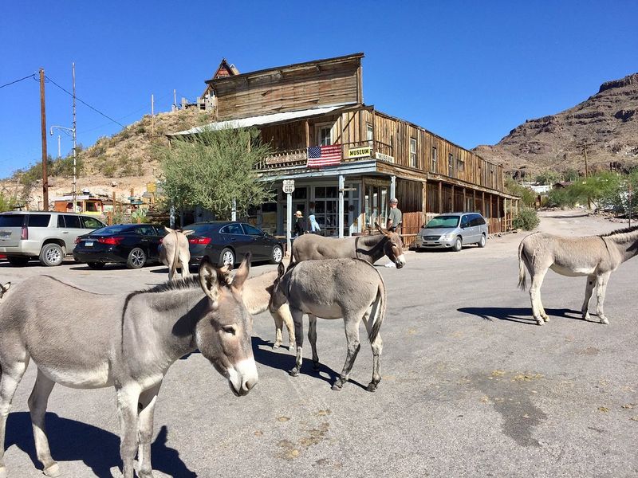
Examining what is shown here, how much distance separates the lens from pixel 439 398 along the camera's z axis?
4504 mm

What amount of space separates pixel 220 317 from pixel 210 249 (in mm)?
12492

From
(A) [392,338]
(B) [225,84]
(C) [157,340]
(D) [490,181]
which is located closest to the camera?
(C) [157,340]

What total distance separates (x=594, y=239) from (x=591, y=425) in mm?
5211

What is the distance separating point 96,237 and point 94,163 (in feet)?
166

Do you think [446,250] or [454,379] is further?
[446,250]

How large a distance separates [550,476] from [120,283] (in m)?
11.6

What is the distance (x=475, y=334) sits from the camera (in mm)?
6957

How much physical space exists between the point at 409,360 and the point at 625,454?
8.69ft

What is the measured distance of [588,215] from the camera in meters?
55.4

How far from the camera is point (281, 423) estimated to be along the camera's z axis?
3.96m

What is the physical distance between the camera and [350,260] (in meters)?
5.19

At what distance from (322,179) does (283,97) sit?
796 cm

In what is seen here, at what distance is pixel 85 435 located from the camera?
12.5ft

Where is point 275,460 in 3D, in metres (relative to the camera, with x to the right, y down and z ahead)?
(-0.33, 1.69, 3.33)

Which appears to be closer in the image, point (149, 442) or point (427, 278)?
point (149, 442)

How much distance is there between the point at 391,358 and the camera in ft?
19.2

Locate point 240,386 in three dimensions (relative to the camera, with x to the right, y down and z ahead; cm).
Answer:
(-44, 83, 245)

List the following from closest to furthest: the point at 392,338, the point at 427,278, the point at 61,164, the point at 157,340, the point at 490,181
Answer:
the point at 157,340 < the point at 392,338 < the point at 427,278 < the point at 490,181 < the point at 61,164

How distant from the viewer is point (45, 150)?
998 inches

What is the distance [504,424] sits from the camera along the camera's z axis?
392 cm

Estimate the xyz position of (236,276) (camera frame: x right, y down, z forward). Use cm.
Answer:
(-50, 23, 267)

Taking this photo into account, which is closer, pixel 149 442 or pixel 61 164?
pixel 149 442
